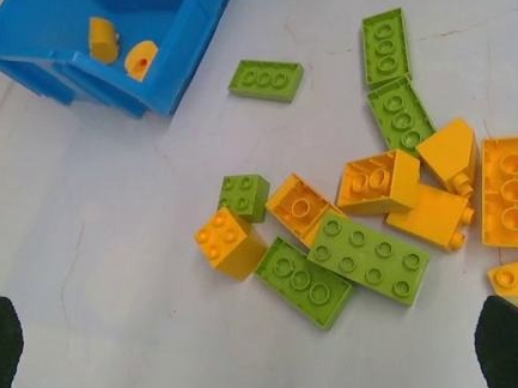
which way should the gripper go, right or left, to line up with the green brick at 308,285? Right
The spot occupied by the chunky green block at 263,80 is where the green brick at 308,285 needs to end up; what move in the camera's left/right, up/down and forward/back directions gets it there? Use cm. 2.3 cm to the left, 14.5 cm up, 10.8 cm forward
